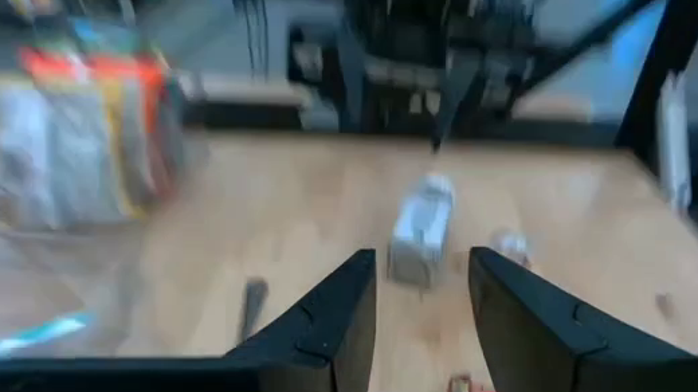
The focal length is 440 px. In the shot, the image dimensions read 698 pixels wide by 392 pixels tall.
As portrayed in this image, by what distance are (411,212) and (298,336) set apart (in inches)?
12.76

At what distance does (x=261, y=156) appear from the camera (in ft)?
1.77

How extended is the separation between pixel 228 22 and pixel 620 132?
13.316 ft

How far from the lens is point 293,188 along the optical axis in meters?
0.49

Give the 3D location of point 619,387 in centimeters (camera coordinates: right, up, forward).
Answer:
(3.1, -2.2, 4.7)

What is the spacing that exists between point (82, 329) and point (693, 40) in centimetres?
66.2

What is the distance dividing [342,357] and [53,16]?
4612mm

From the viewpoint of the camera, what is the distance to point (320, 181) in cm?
49.8

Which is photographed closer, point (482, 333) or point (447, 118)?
point (482, 333)

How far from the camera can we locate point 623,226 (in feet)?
1.42

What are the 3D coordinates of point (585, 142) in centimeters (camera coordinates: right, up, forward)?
(31.6, 7.1, 55.5)

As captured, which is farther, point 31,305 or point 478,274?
point 31,305

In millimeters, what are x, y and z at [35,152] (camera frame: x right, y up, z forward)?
(-267, 38, 387)

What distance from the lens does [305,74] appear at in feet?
1.13

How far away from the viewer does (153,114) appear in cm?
43.8

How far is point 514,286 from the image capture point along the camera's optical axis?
0.260ft

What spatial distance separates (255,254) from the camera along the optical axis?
0.40m

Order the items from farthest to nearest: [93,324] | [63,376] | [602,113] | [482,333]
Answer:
[602,113]
[93,324]
[482,333]
[63,376]

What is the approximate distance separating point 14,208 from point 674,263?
0.60 metres

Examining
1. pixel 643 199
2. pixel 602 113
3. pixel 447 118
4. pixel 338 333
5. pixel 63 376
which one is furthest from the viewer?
pixel 602 113

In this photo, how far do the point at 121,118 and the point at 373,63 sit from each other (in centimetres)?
23.9

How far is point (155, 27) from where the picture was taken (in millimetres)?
3833
